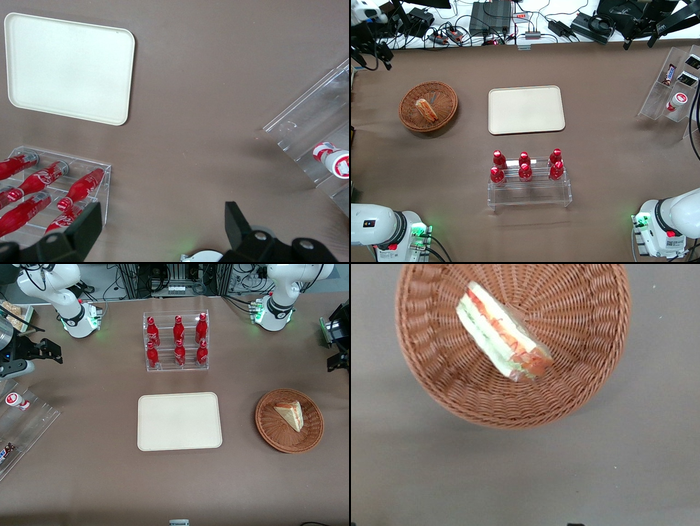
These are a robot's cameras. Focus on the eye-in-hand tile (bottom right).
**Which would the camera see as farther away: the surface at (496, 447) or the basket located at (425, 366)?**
The surface at (496, 447)

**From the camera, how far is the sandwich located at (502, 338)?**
About 40.3 cm

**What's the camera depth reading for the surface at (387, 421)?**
About 53.5 cm

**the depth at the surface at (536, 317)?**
About 49.3 cm

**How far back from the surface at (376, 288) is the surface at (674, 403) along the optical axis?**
About 7.5 cm

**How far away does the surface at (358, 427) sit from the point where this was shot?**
About 53.5 cm

